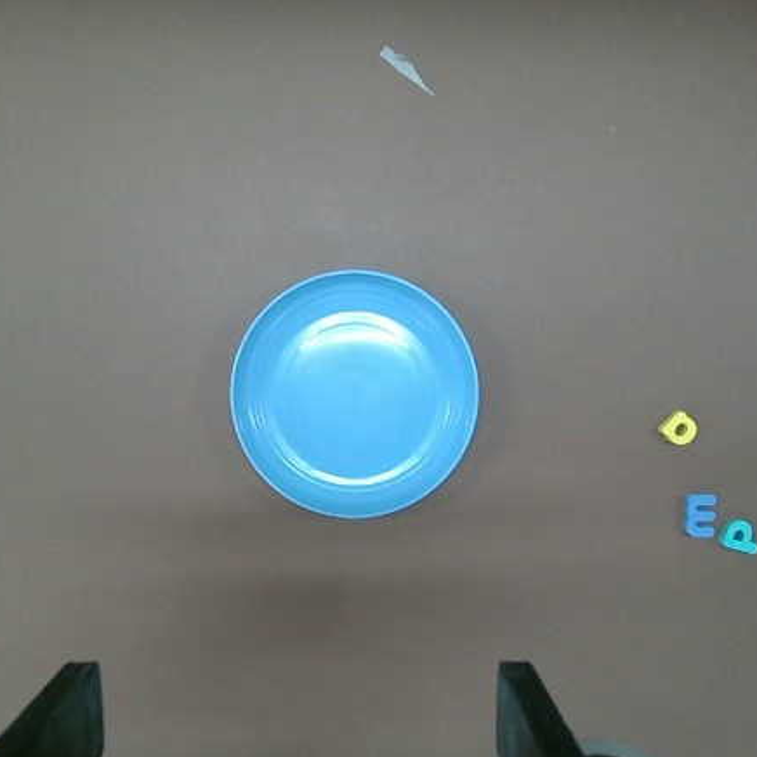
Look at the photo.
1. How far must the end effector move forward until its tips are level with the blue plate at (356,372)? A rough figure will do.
~397 mm
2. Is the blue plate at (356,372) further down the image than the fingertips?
no
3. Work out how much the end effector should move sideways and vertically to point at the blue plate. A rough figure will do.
right by 20 mm; up by 69 mm
